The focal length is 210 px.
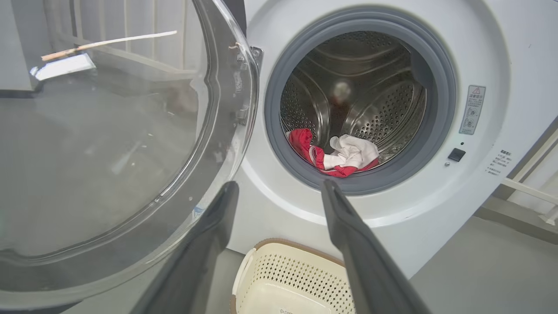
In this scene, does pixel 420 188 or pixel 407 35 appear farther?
pixel 420 188

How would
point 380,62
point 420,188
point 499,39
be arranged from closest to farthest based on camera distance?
point 499,39 → point 420,188 → point 380,62

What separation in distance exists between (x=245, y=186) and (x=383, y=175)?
0.295 metres

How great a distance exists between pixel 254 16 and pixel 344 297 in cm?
63.3

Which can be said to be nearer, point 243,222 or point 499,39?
point 499,39

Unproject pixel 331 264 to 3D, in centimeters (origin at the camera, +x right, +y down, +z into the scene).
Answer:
(13.3, 27.6, 52.1)

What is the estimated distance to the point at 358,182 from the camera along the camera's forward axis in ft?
1.485

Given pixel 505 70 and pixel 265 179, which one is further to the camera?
pixel 265 179

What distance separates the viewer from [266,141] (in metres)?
0.443

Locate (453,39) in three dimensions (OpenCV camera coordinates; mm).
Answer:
(259, -167, 302)

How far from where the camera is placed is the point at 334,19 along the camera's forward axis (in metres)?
0.322

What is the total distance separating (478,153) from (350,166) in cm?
22.9

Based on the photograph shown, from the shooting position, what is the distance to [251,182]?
0.478 meters

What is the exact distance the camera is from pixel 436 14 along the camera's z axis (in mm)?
293

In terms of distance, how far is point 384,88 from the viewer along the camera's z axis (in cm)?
62.1

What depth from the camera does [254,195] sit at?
1.619ft

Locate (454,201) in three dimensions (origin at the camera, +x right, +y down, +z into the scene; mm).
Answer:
(337, 94, 396)

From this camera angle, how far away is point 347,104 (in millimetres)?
677

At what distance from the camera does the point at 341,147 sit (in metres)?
0.527

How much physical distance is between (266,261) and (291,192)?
20.4 cm

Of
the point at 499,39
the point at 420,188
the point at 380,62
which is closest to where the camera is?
the point at 499,39

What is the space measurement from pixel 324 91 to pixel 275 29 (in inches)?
14.37

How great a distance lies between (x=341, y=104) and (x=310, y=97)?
0.104 m
